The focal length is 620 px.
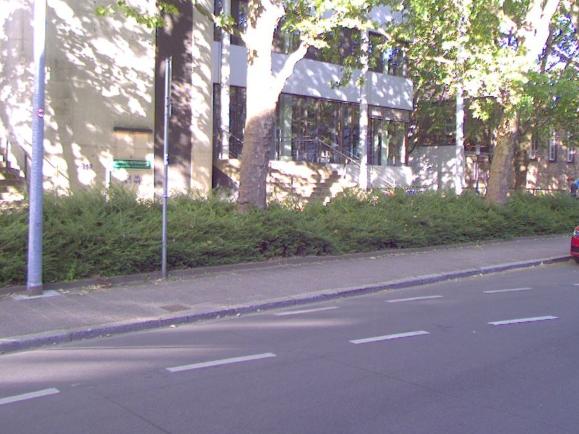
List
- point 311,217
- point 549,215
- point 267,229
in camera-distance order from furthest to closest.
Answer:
point 549,215, point 311,217, point 267,229

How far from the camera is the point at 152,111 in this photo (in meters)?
18.1

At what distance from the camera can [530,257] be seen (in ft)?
43.8

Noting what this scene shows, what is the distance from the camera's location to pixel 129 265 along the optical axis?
9058mm

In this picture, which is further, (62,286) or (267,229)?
(267,229)

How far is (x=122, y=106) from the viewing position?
57.3ft

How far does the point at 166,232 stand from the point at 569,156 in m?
52.7

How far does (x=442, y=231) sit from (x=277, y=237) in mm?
5079

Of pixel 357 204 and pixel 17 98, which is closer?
pixel 357 204

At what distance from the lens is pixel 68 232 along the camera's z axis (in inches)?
355

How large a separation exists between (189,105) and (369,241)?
8.73 m

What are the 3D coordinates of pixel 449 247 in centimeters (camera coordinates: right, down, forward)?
(366, 65, 1458)

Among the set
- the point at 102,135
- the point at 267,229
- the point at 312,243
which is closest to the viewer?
the point at 267,229

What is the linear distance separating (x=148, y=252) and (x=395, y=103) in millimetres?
26626

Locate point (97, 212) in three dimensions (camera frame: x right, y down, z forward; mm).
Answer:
(-3103, -61, 9814)

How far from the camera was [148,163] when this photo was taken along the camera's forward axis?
18.1m

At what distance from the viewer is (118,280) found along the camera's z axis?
8829mm

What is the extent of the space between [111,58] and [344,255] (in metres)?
9.36

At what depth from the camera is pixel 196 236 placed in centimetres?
1023

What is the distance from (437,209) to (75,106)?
32.3 ft

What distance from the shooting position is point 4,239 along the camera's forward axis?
8.30m

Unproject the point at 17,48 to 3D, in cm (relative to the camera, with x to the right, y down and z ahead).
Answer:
(-725, -430, 1589)

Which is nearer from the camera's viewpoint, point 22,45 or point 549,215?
point 22,45
